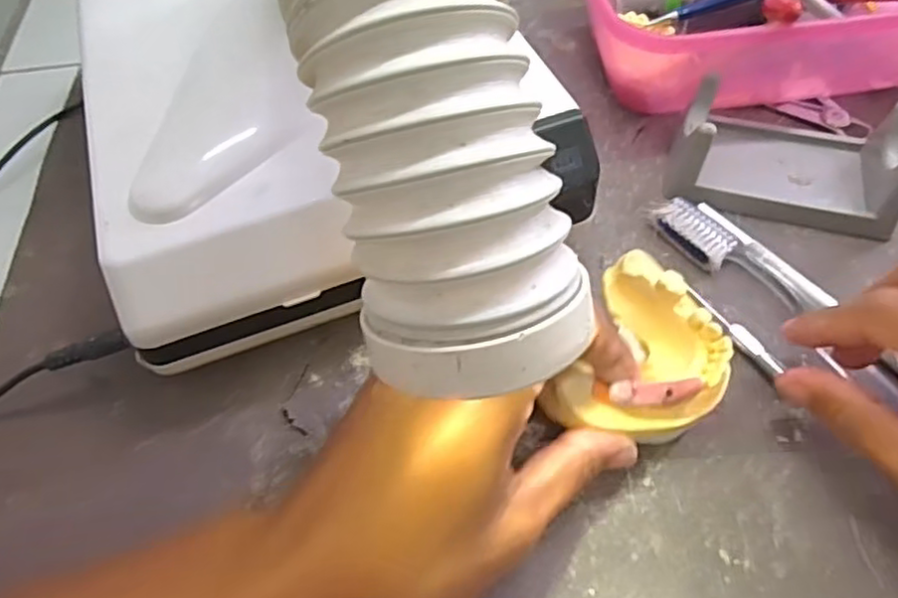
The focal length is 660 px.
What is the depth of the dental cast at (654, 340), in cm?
24.0
